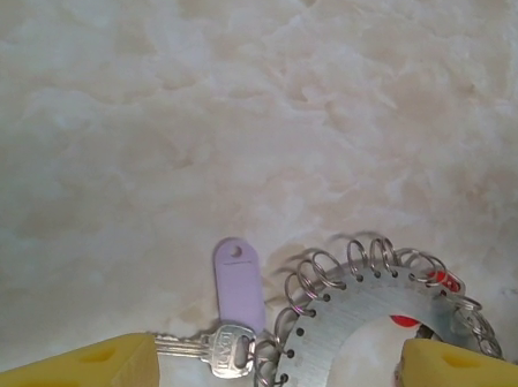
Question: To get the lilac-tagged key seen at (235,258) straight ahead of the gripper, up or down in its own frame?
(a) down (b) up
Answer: (a)

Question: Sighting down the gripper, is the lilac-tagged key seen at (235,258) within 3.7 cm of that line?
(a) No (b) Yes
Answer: (a)

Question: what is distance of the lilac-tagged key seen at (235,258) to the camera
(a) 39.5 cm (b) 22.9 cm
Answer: (b)

